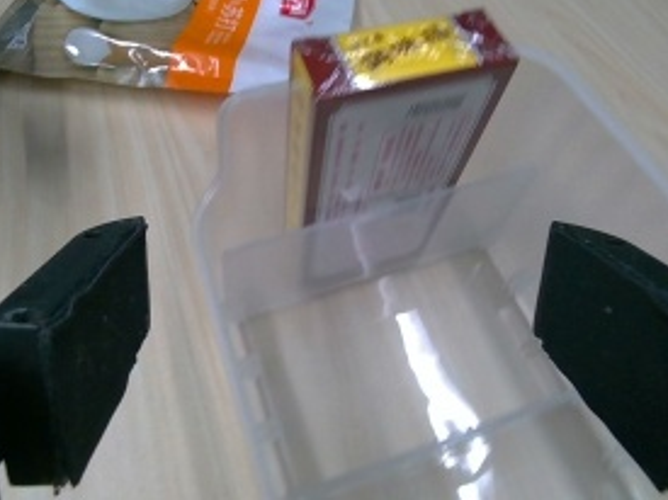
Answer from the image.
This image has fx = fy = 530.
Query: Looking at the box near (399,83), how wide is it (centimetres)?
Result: Close to 6 centimetres.
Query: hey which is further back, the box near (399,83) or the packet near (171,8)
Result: Farther: the packet
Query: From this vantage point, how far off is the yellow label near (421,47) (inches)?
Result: It's 6 inches away.
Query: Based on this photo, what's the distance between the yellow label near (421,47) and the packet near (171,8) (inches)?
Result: The distance is about 9 inches.
